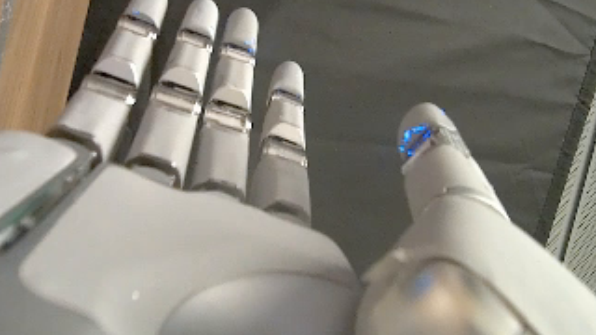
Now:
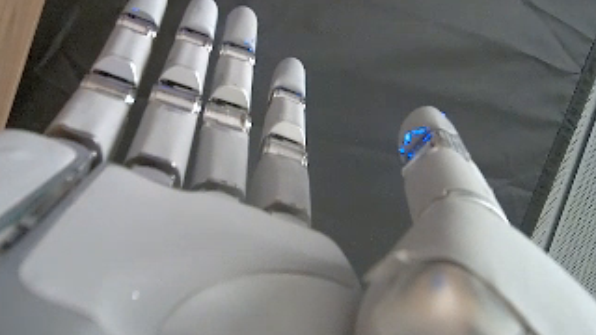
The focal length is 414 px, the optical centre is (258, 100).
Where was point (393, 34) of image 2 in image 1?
[405, 35]
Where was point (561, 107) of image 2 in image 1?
[573, 89]
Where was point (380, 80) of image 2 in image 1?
[396, 80]
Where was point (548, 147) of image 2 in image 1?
[564, 129]
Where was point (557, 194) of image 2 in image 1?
[576, 173]
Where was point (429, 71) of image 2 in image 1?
[442, 67]
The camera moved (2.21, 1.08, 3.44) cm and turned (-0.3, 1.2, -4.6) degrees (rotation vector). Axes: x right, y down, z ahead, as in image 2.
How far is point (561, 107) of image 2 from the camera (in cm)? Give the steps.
Same point in image 1: (573, 89)
Lens distortion: small
Corrected for the turn = (573, 89) rotated by (0.3, -1.2, 4.6) degrees = (559, 112)
Shift in y = 112 - 107 = 5 px, too small to triangulate
Depth by eye ≈ 71.8 cm
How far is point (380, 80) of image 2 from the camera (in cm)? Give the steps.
Same point in image 1: (396, 80)
Lens distortion: small
Corrected for the turn = (396, 80) rotated by (0.3, -1.2, 4.6) degrees = (388, 89)
Shift in y = 89 - 80 = 9 px, too small to triangulate
Depth by eye ≈ 62.3 cm
